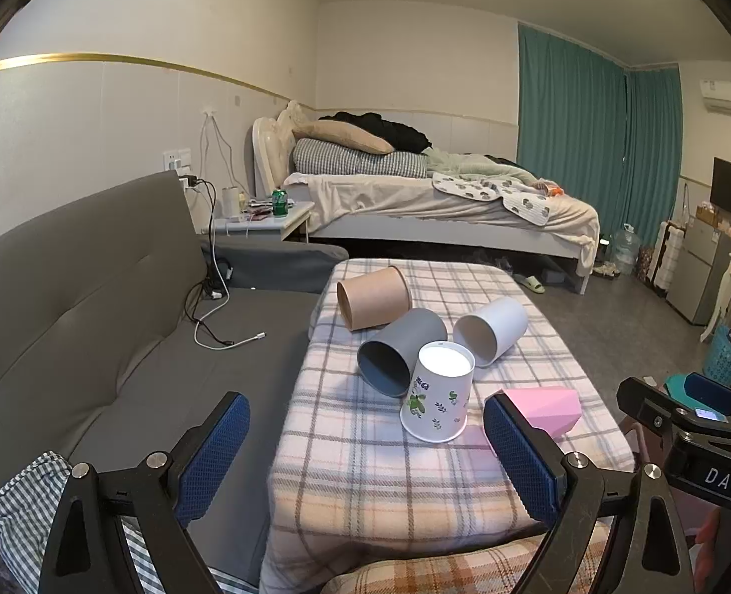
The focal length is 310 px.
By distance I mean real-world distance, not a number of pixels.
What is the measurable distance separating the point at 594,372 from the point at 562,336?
0.284 metres

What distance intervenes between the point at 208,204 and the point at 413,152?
1.296m

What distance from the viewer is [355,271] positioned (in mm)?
648

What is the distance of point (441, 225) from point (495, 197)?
352mm

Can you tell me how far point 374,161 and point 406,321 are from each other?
5.255 feet

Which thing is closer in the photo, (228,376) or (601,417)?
(601,417)

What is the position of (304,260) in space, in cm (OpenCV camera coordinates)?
(-19.6, -11.7, 97.5)

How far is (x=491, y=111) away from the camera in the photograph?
2542mm

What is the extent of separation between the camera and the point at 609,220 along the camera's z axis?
2.832m

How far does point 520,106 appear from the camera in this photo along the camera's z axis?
2.466 metres

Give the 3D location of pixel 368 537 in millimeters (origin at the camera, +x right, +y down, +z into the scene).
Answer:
(3, 192, 190)

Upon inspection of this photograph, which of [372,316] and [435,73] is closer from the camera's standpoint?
[372,316]

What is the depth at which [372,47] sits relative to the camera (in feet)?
7.640

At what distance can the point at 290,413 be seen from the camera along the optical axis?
305 mm

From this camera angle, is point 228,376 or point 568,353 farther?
point 228,376

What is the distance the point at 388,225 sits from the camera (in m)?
1.664

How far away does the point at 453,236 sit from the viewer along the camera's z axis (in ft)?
5.436

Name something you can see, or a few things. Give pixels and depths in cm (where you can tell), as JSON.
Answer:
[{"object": "cable", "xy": [217, 336]}, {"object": "grey cup", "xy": [399, 351], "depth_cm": 30.4}, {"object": "white cup", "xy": [492, 328], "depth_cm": 34.4}, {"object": "grey sofa", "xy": [103, 318], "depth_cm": 52.5}, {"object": "pink faceted cup", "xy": [542, 411], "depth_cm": 23.3}, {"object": "plaid-covered table", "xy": [377, 468], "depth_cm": 24.7}]
